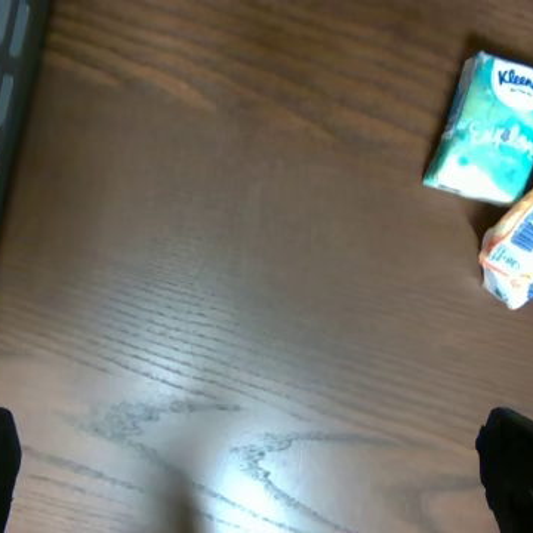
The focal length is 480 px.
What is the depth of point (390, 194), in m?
0.299
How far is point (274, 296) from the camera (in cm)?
30.9
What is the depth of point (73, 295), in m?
0.310
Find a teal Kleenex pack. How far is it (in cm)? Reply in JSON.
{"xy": [508, 95], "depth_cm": 25.8}
